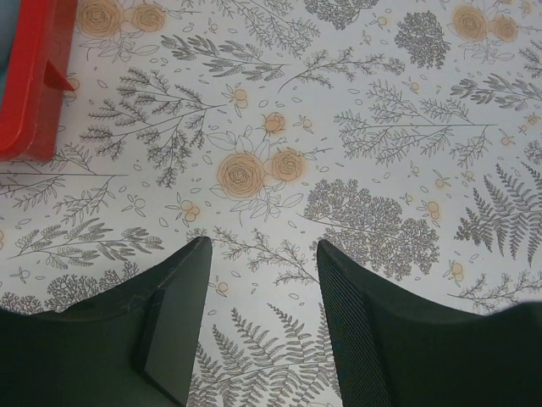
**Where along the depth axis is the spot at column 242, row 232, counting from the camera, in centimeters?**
27.4

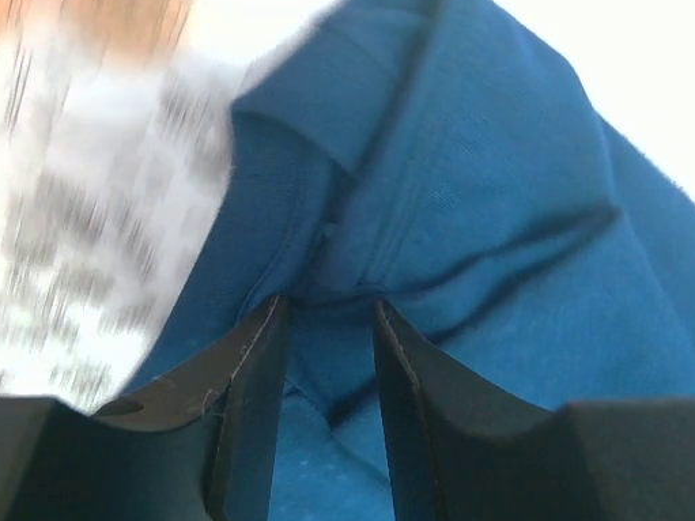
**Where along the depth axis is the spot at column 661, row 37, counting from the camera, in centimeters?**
13.1

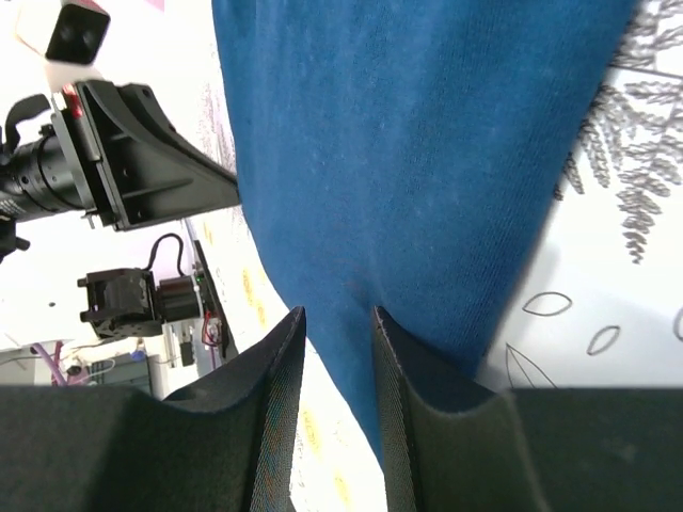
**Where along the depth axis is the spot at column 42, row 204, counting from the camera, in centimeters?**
31.1

